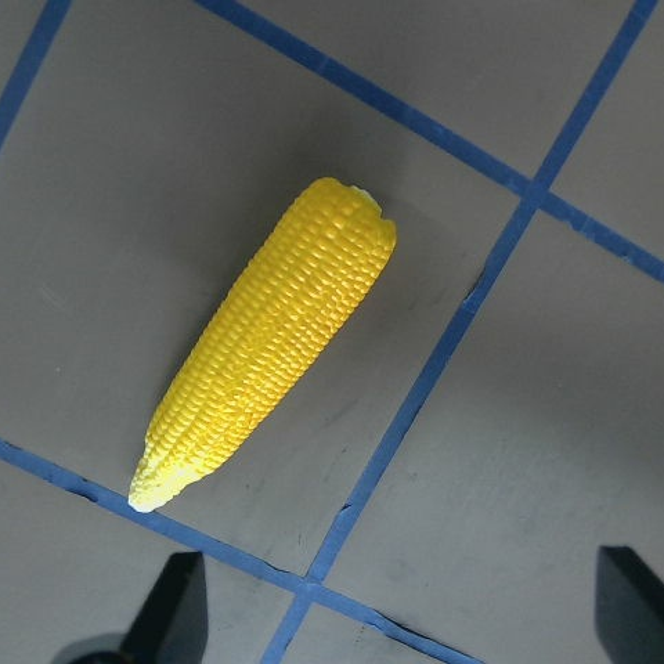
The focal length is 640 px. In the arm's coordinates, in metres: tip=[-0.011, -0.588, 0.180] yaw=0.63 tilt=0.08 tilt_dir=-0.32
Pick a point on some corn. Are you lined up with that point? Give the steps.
Corn: at (328, 249)
Where the gripper would land: (354, 391)
Offset right in the image ≈ -0.013 m
Offset up in the image ≈ 0.074 m
Image right, in the arm's axes = (cos(yaw), sin(yaw)) = (cos(0.63), sin(0.63)) = (0.808, 0.589)
Image up, in the arm's axes = (-sin(yaw), cos(yaw)) = (-0.589, 0.808)
Move = offset right × image right + offset up × image up = -0.013 × (0.808, 0.589) + 0.074 × (-0.589, 0.808) = (-0.054, 0.052) m
Target = tip + move = (-0.011, -0.588) + (-0.054, 0.052) = (-0.065, -0.536) m
Length of the move = √((-0.054)² + 0.052²) = 0.075 m
Lined up (within 0.02 m)? 0.075 ≥ 0.02, so no
